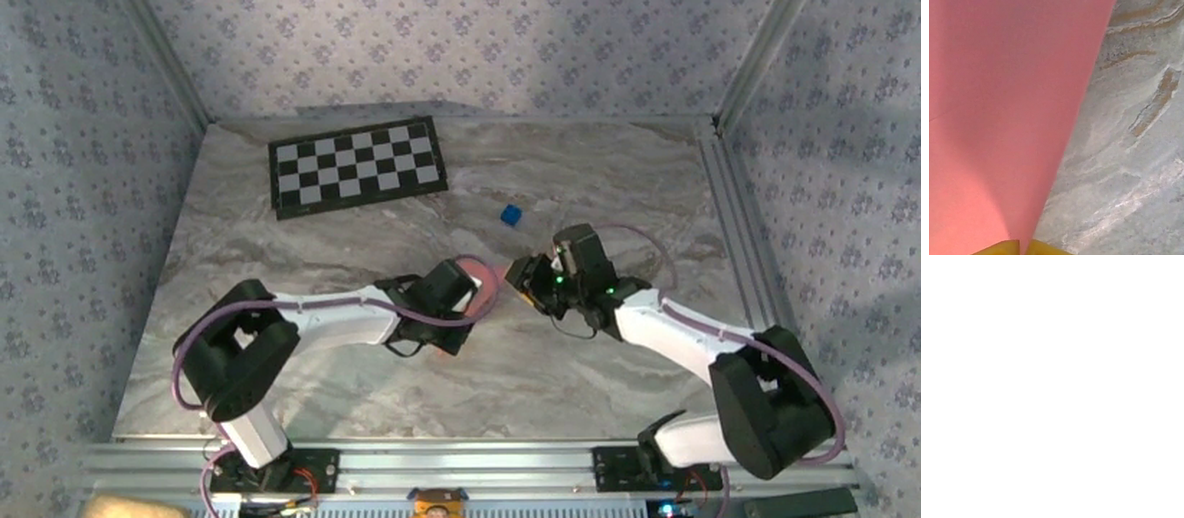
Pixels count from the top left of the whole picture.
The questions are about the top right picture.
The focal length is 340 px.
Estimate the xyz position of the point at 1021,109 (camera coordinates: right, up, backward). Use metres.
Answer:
(-0.010, 0.005, -0.099)

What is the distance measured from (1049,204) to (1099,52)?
48mm

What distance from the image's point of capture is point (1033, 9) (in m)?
0.098

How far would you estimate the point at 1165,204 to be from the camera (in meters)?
0.112

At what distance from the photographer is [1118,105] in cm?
10.6

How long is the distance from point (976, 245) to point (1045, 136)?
3.7 centimetres

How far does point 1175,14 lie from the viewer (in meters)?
0.110

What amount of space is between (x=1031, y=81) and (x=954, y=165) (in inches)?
1.28

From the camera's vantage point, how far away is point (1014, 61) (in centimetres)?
9.7

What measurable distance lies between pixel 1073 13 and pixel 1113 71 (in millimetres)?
21

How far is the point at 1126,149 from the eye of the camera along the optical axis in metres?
0.108

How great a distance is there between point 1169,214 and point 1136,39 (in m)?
0.055

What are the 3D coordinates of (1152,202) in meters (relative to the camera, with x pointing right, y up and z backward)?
(0.030, -0.023, -0.110)

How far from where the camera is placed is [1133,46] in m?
0.107

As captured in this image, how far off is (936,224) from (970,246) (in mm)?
12

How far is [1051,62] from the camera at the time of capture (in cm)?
10.0

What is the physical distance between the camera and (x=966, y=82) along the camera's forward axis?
94 mm

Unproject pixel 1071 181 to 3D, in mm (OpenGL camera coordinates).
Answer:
(4, -16, -103)
